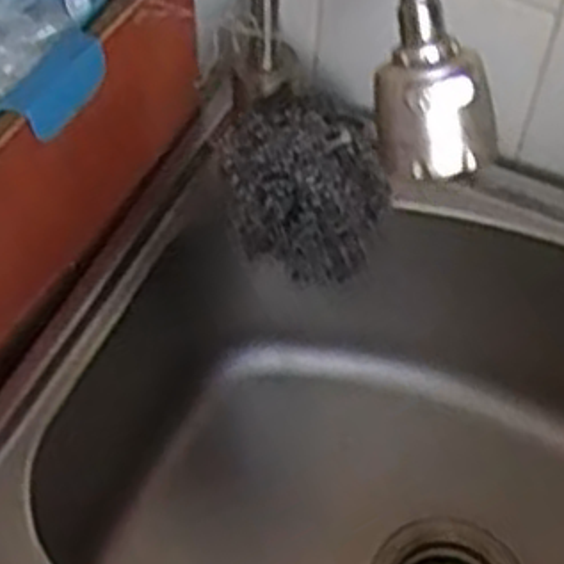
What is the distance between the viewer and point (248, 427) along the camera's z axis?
2.841ft

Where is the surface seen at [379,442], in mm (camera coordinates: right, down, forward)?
(74, 121, 875)

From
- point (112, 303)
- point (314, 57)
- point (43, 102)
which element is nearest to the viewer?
point (43, 102)

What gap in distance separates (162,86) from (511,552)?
40.9cm

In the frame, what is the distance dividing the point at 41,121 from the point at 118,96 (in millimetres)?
62

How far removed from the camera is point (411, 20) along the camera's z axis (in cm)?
48.6

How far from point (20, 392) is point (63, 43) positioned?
20.0 centimetres

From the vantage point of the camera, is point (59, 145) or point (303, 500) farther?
point (303, 500)

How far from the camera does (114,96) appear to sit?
0.678m

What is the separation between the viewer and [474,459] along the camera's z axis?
871mm

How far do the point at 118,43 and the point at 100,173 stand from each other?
8.5 cm

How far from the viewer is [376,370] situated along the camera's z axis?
0.881 m

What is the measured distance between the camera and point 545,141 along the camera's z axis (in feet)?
2.540

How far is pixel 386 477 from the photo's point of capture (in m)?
0.873

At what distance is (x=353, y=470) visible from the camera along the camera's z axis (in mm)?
872

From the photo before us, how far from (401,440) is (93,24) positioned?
394mm

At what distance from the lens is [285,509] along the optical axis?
867 mm

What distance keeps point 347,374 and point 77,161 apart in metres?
0.298

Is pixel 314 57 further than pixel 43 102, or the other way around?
pixel 314 57

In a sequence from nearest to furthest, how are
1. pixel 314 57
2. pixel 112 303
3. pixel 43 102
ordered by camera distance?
pixel 43 102 → pixel 112 303 → pixel 314 57

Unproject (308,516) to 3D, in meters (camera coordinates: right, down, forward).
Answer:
(0.020, 0.177, 0.867)

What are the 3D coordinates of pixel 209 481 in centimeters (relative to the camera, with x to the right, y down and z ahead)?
(-5.5, 15.0, 86.2)
